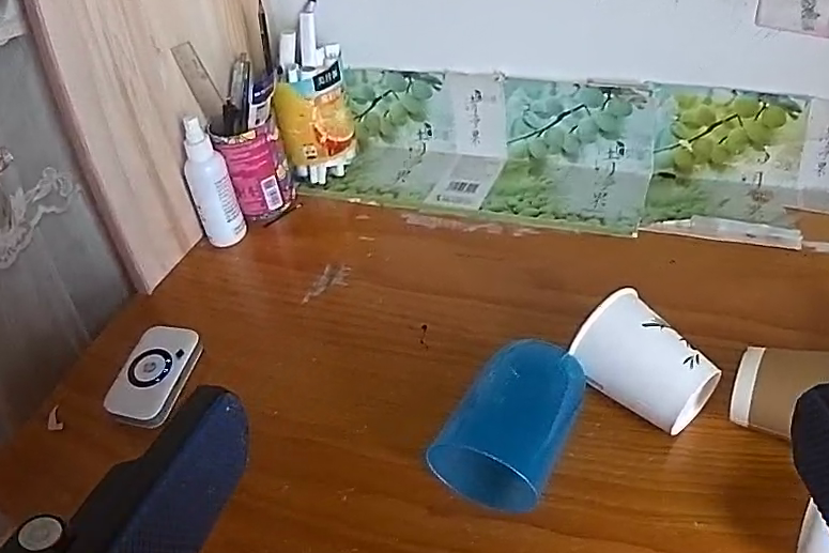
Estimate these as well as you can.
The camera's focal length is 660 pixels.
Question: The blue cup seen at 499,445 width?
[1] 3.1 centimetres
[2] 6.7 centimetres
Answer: [2]

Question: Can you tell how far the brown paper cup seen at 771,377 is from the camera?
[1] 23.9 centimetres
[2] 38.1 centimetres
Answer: [2]

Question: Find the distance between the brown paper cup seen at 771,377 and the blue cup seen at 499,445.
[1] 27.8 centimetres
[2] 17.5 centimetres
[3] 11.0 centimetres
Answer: [2]

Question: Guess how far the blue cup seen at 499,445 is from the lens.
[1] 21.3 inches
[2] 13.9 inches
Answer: [2]

